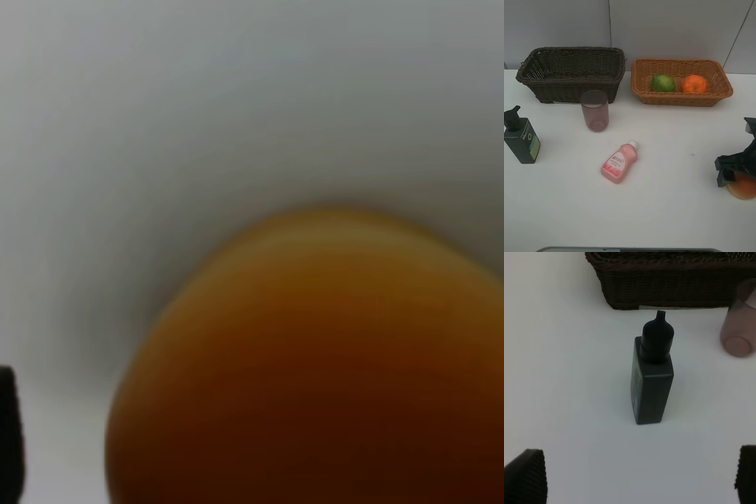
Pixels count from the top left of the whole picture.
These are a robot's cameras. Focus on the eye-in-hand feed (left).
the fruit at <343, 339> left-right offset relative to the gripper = 0.5 centimeters to the right
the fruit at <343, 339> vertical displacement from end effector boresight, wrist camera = 2.3 centimeters up
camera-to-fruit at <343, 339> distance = 9.3 centimeters
